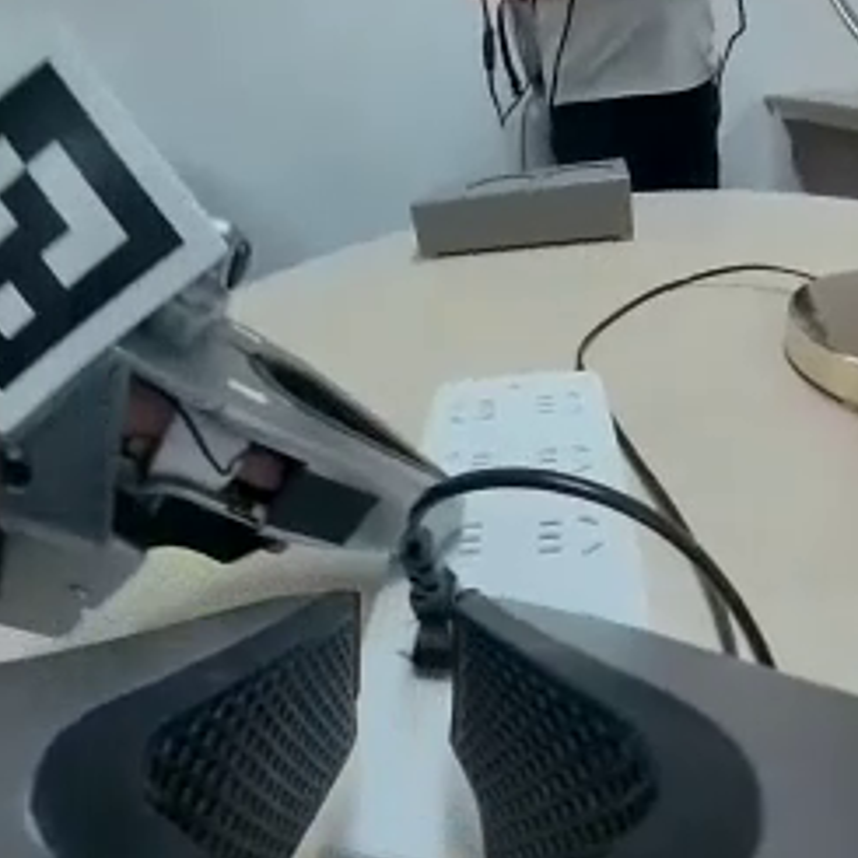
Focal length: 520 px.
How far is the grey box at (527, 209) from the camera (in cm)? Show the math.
Physical span: about 22.3 cm
Edge pixels: (415, 219), (628, 200)
Span in pixels = sqrt((628 - 415)^2 + (219 - 200)^2) = 214 px
Depth = focal length * physical span / span in pixels = 520 * 22.3 / 214 = 54.2 cm
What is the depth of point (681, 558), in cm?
18.4
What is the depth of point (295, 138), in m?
1.64
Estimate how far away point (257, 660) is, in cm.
7.5
